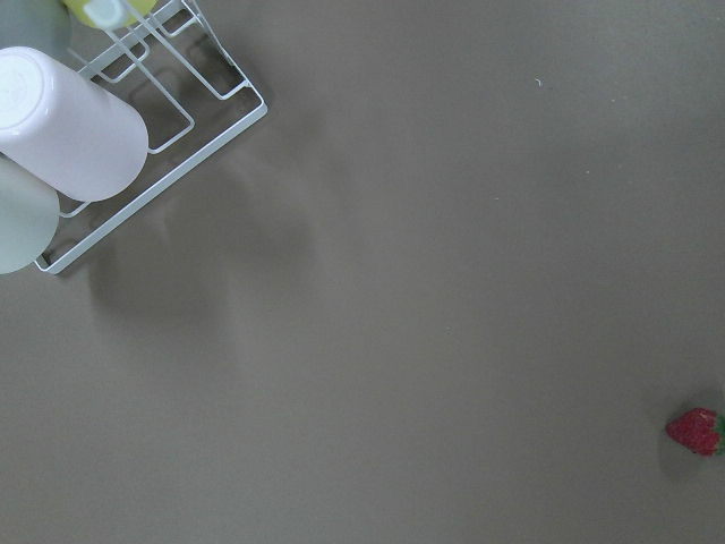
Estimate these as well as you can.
what is distance of the surface at 305,295 to the camera
Report lengths in cm.

41.4

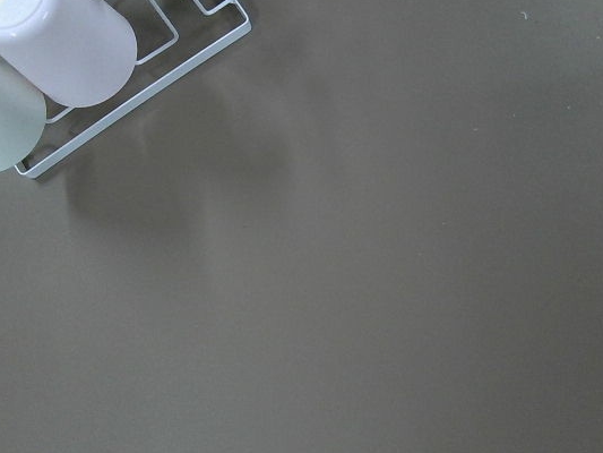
what is distance of the surface at 145,119 to the camera
Report lengths in cm.

43.6

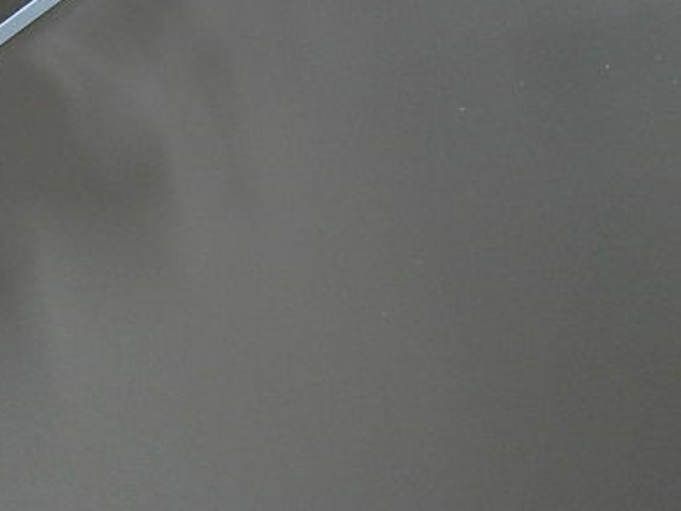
what is distance of the surface at 197,276 to the camera
Report lengths in cm.

40.7

